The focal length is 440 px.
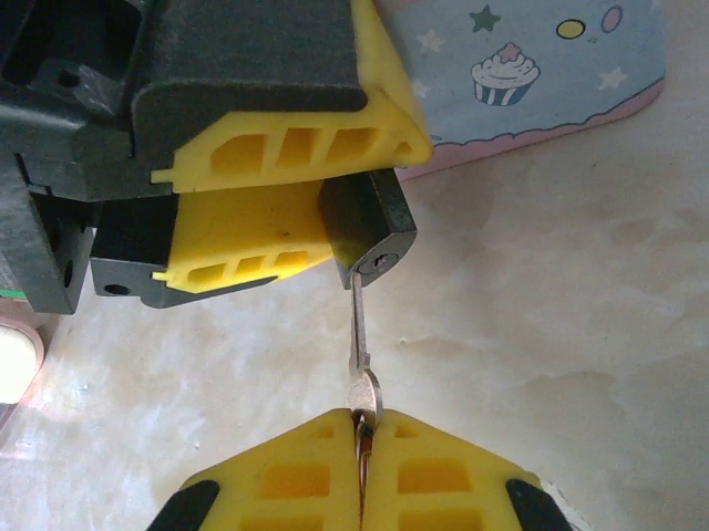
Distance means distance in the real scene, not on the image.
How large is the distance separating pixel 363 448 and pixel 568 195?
9.1 centimetres

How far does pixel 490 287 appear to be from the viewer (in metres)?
0.12

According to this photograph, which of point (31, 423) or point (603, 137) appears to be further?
point (31, 423)

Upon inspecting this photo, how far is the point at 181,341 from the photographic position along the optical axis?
198mm

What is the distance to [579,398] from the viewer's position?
0.326 ft

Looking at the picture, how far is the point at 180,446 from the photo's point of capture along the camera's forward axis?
16.9 centimetres

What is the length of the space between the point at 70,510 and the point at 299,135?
0.685 feet

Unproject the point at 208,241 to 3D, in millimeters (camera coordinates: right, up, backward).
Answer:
(-33, 6, -99)

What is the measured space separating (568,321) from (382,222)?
0.182 feet

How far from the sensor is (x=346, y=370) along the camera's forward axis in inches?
5.50

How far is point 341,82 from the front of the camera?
7.1 centimetres

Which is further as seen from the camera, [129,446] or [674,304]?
[129,446]

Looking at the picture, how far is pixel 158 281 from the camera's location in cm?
9.8

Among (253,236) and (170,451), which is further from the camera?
(170,451)

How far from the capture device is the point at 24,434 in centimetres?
24.7

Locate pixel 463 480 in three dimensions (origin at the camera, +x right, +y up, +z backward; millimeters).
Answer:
(17, -33, -67)

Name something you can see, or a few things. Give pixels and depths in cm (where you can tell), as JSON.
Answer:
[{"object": "pale-blue tin", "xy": [521, 77]}, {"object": "key", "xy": [360, 332]}, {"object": "padlock", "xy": [366, 227], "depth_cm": 9.4}]

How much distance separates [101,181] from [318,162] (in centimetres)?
3.7
